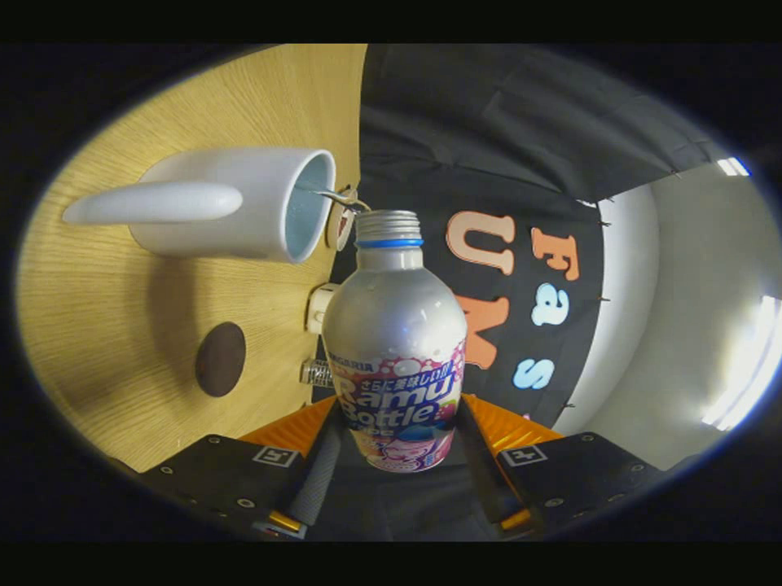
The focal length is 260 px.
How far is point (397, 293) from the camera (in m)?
0.095
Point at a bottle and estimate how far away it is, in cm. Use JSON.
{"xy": [396, 320], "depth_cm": 9.1}
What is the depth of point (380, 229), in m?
0.096
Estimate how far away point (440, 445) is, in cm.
11.8
